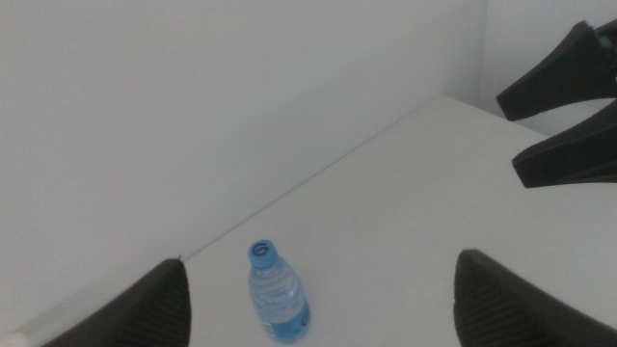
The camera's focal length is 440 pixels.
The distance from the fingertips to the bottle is 17 inches.
